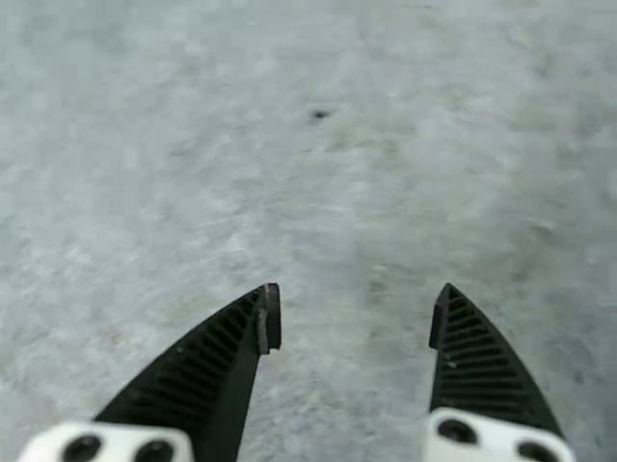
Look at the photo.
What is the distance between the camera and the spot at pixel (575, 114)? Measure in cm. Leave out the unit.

15.6

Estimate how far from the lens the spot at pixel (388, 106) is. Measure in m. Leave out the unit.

0.158

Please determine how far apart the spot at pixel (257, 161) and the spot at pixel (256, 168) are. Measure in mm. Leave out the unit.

3

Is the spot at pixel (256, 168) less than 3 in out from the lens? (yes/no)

no

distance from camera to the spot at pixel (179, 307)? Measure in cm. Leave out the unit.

17.9

